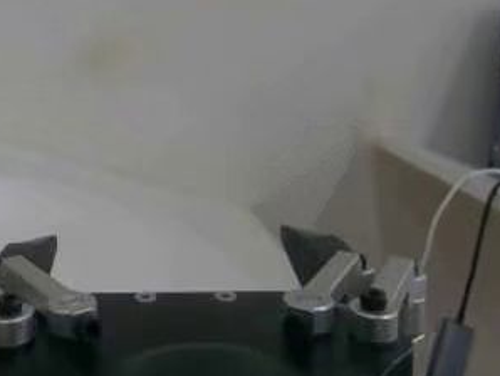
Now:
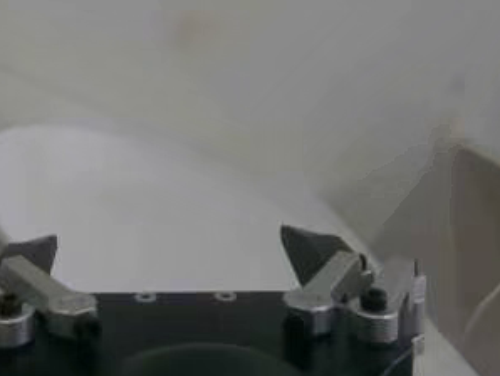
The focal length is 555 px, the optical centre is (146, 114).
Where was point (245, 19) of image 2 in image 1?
[154, 41]
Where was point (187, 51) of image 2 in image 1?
[99, 77]
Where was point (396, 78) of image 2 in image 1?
[308, 84]
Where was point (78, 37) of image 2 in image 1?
out of view
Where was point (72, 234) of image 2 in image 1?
out of view
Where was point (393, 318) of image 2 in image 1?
on the gripper
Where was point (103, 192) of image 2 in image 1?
[4, 240]
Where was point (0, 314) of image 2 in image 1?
on the gripper
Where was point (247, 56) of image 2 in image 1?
[160, 77]
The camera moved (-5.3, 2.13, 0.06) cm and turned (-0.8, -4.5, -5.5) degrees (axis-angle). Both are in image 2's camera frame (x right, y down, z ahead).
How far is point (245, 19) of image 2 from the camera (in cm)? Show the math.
Same point in image 1: (154, 41)
Lens distortion: small
Without the rotation = (154, 41) rotated by (0.8, 4.5, 5.5) degrees = (205, 36)
Disparity in x = 205 − 245 = -40 px
Pixels from centre = 205 − 146 = 59 px
Depth = (focal length × move right − pixels from centre × move ahead) ÷ disparity = (555 × (-5.3) − 59 × 0.06) ÷ (-40) = (-2941.5 − 3.54) ÷ (-40) = -2945.04 ÷ (-40) = 73.6 cm
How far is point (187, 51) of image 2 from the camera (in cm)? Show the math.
Same point in image 1: (99, 77)
Lens distortion: small
Without the rotation = (99, 77) rotated by (0.8, 4.5, 5.5) degrees = (147, 67)
Disparity in x = 147 − 187 = -40 px
Pixels from centre = 147 − 146 = 1 px
Depth = (focal length × move right − pixels from centre × move ahead) ÷ disparity = (555 × (-5.3) − 1 × 0.06) ÷ (-40) = (-2941.5 − 0.06) ÷ (-40) = -2941.56 ÷ (-40) = 73.5 cm
